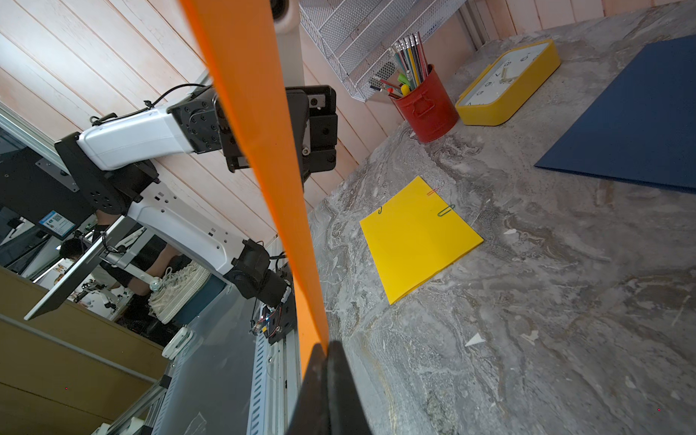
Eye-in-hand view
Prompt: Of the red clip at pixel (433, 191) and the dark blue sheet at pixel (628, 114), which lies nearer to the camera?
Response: dark blue sheet

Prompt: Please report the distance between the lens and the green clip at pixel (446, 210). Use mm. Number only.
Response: 419

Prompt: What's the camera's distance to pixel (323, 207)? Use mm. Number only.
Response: 741

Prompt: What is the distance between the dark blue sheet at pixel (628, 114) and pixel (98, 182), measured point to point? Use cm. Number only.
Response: 69.7

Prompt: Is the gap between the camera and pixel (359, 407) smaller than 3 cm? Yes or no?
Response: no

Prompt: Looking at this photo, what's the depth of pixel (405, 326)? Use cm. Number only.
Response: 34.1

